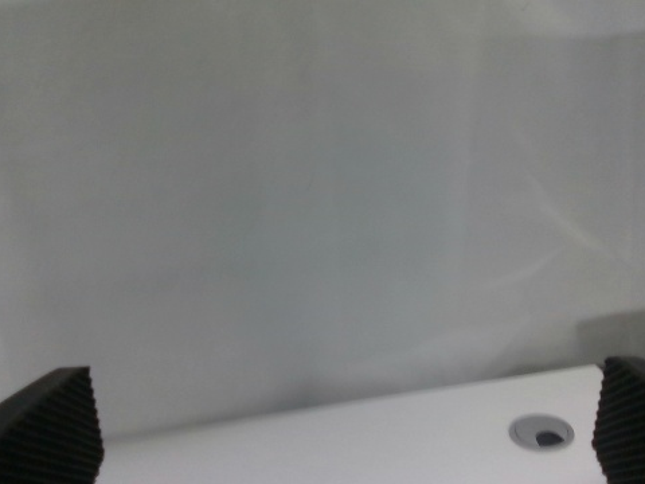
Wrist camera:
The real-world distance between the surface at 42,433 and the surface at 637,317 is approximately 72.9 centimeters.
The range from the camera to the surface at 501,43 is 58.1 centimeters.
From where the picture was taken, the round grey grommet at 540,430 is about 55.9 centimeters away.
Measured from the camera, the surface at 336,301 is 63.2 centimeters away.
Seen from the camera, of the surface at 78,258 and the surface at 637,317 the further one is the surface at 637,317.
